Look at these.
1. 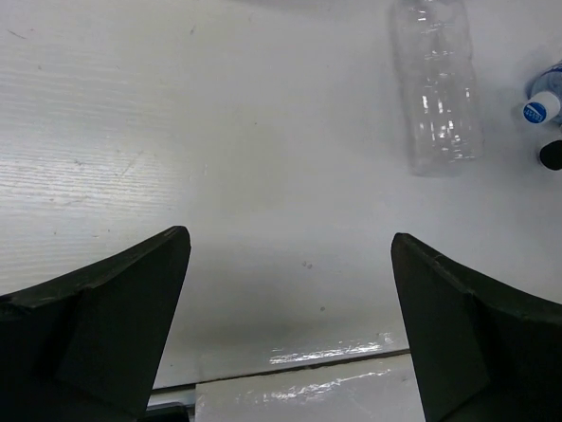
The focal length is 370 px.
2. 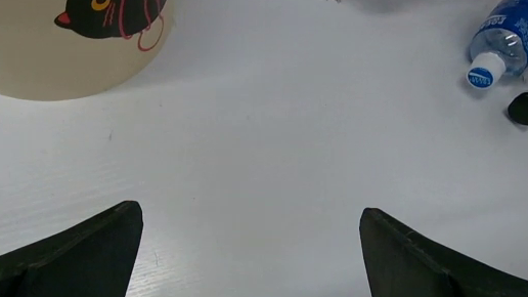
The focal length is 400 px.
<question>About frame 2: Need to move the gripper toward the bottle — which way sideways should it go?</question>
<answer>right</answer>
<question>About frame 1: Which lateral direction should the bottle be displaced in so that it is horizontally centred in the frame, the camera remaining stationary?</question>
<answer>left</answer>
